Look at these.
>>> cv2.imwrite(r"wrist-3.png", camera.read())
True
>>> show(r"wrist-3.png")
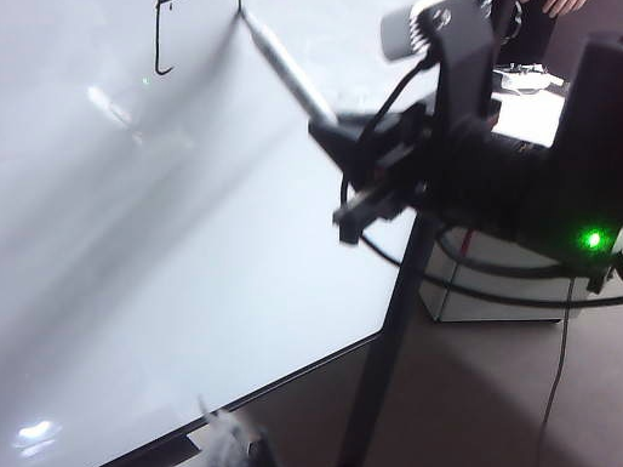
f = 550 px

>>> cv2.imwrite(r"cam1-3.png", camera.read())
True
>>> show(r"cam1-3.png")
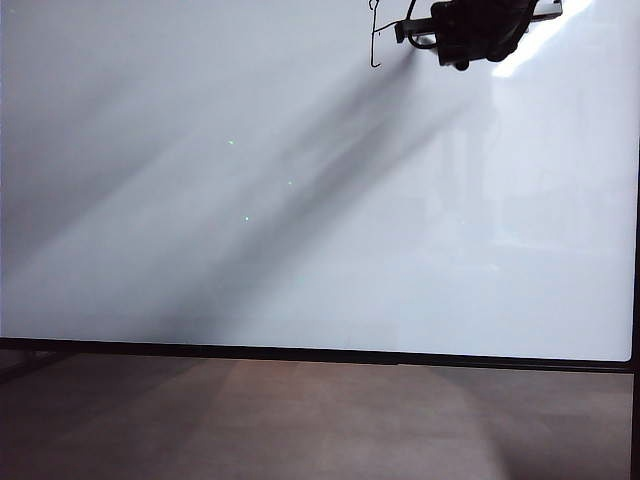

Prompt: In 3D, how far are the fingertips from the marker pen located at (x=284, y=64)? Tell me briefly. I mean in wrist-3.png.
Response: 38.5 centimetres, roughly.

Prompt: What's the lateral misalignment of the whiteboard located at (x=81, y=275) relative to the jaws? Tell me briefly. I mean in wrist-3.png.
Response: Something like 16.2 centimetres left.

